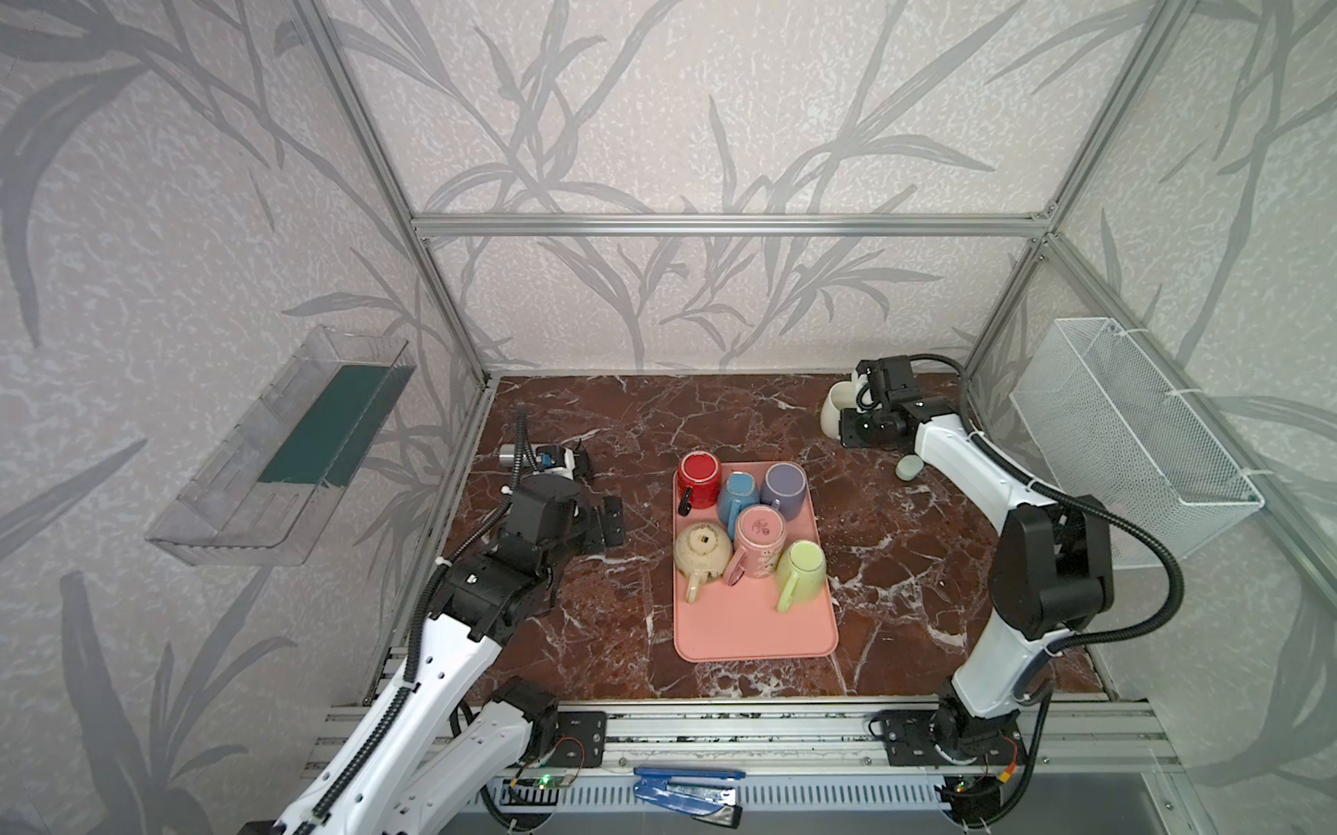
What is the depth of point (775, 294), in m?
1.12
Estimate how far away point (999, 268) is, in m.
1.07
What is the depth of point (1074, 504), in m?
0.50
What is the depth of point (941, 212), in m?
0.98
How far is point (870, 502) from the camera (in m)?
1.02
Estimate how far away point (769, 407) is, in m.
1.18
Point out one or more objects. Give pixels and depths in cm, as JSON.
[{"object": "pink mug", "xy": [760, 525], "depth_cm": 85.6}, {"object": "pink plastic tray", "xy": [803, 527], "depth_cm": 98.2}, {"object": "purple mug", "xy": [785, 481], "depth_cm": 94.6}, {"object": "blue mug", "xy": [739, 488], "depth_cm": 91.0}, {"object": "red mug", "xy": [699, 470], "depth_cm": 96.1}]
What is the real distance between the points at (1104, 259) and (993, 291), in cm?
24.8
